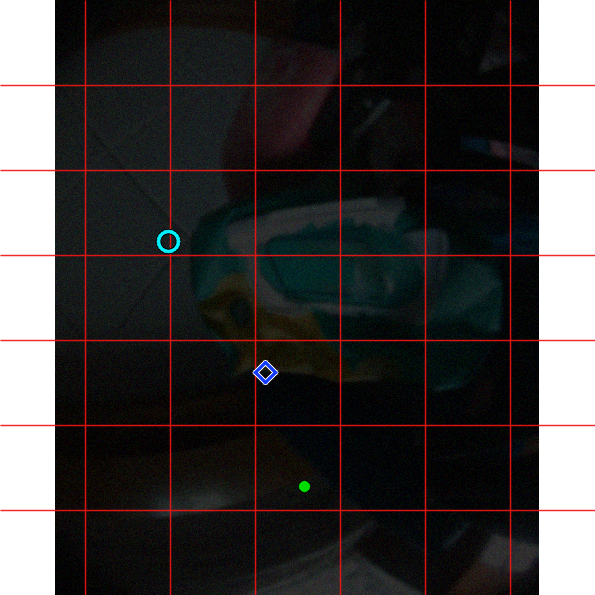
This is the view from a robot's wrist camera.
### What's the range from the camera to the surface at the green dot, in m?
approximately 0.904m

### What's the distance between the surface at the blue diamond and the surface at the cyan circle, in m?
approximately 0.452m

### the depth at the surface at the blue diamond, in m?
approximately 0.586m

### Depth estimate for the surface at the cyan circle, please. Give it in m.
approximately 0.534m

